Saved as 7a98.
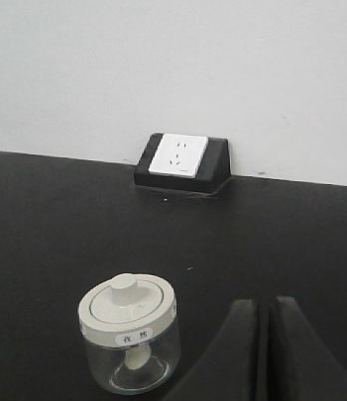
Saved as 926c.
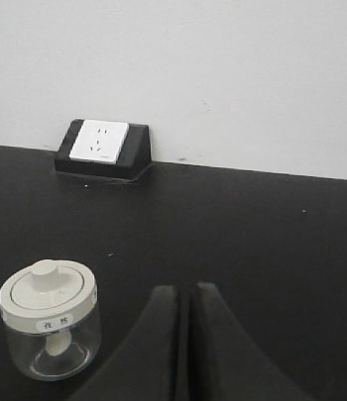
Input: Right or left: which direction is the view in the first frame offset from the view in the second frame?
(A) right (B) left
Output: (B) left
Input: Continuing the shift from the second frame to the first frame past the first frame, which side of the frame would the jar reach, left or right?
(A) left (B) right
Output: (B) right
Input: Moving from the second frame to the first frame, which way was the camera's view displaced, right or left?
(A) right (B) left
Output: (B) left
